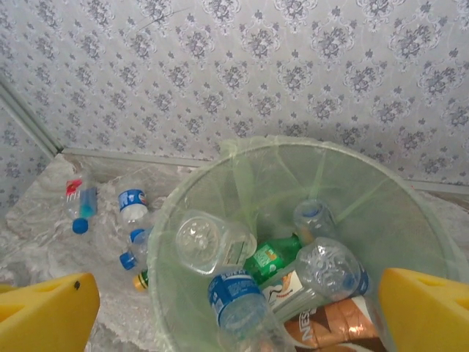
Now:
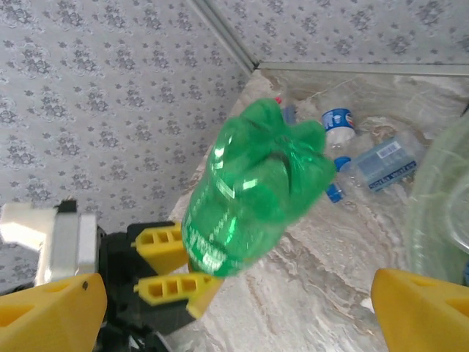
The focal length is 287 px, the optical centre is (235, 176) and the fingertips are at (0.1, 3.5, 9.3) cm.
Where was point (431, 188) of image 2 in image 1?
[164, 228]
